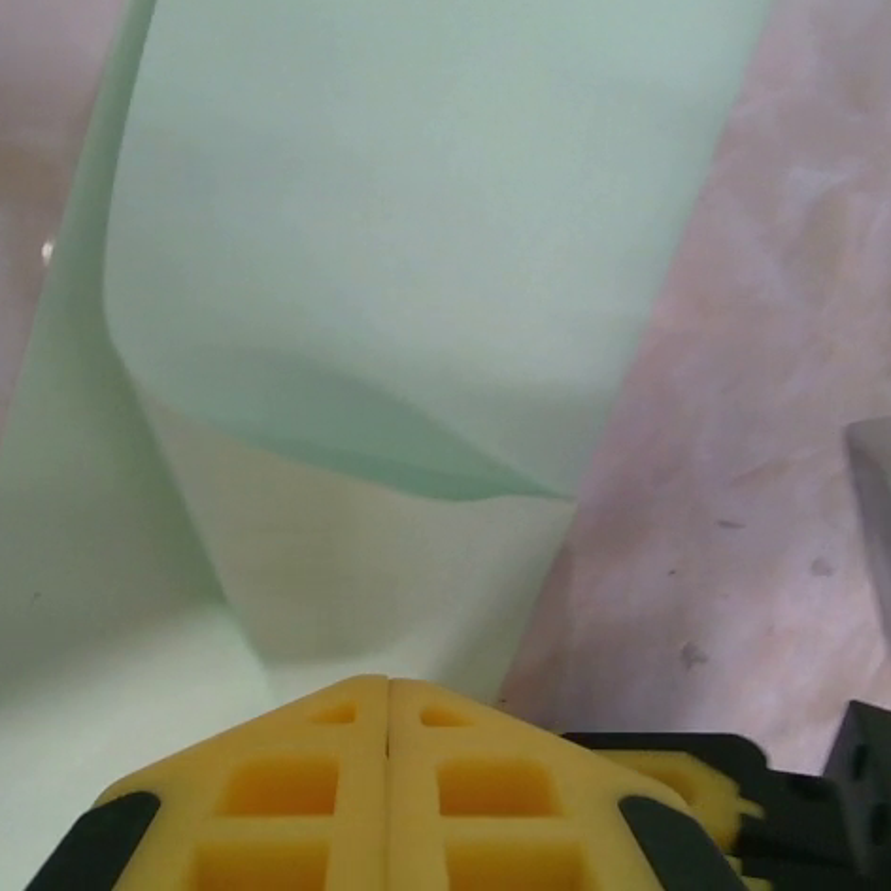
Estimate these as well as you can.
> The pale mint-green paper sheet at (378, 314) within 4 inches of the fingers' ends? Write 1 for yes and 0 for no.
1
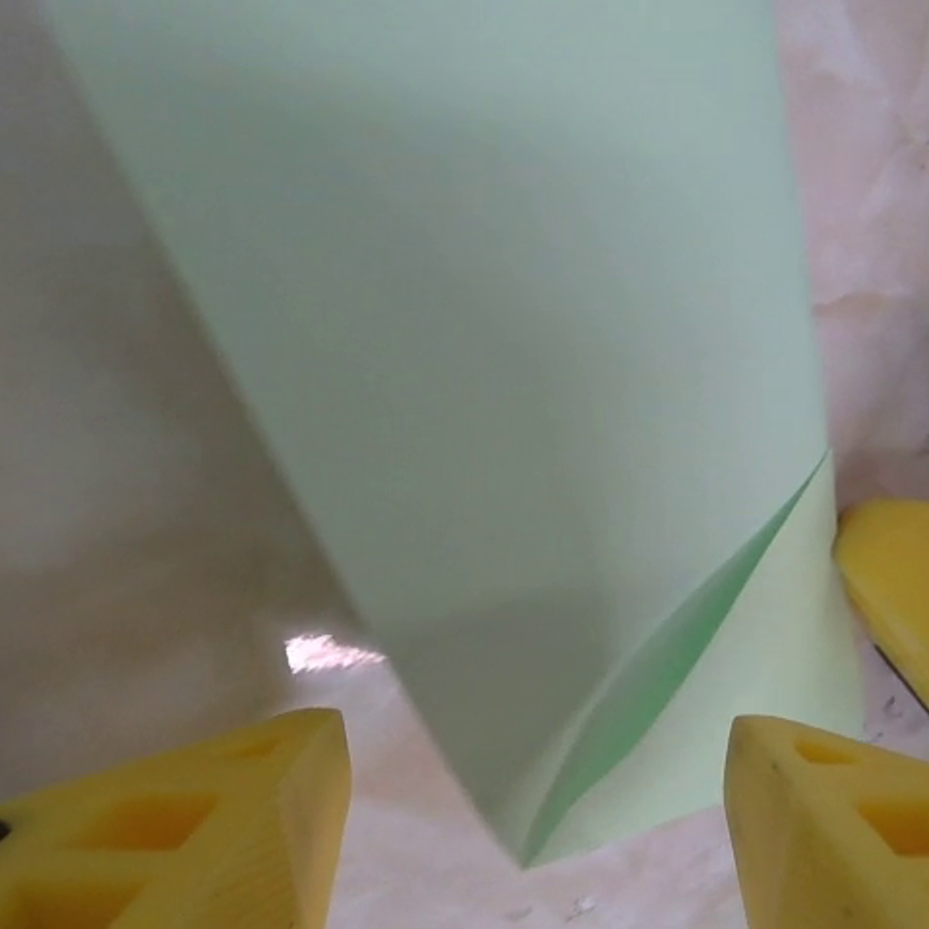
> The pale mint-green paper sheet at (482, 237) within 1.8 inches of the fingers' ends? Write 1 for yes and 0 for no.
0
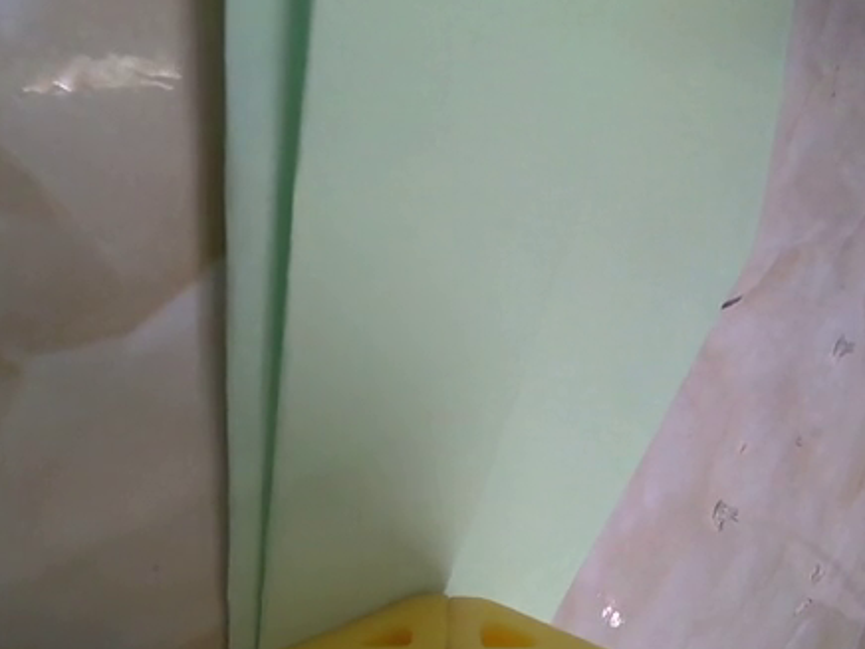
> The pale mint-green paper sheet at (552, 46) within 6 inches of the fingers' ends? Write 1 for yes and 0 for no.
1
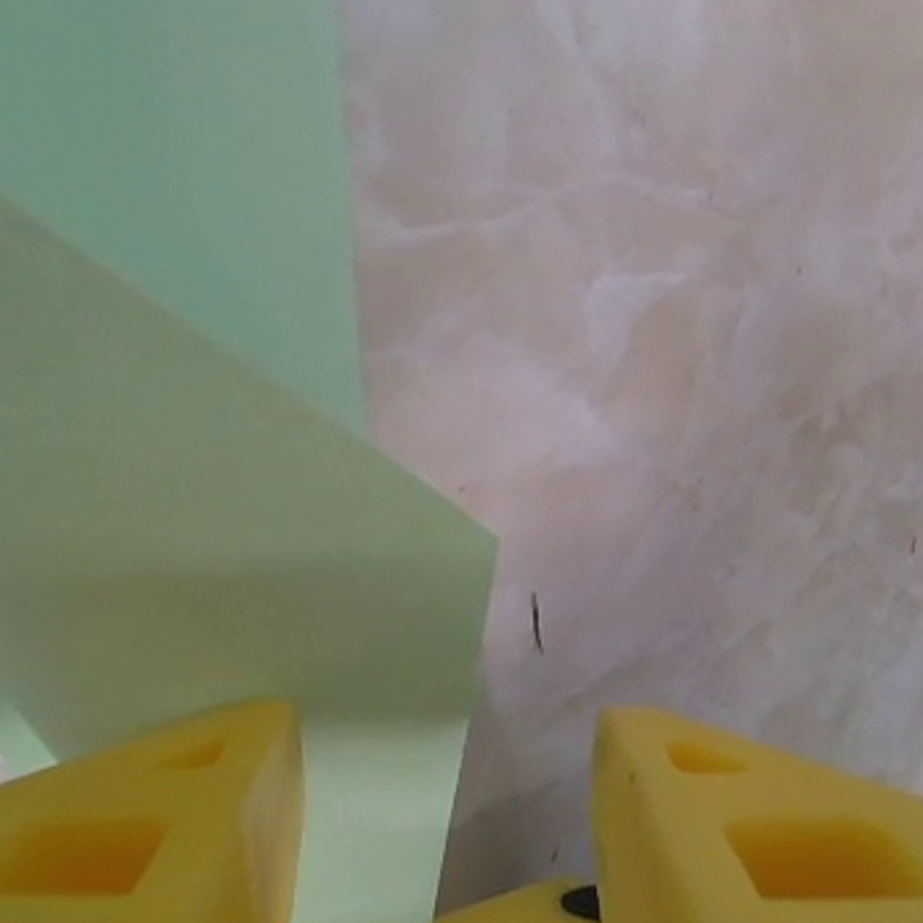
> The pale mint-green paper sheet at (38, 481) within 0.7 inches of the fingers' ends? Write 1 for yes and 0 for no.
0
